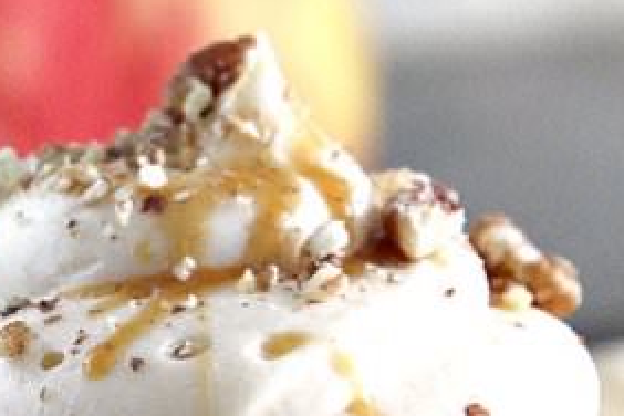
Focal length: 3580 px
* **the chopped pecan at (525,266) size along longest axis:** 1.3 cm
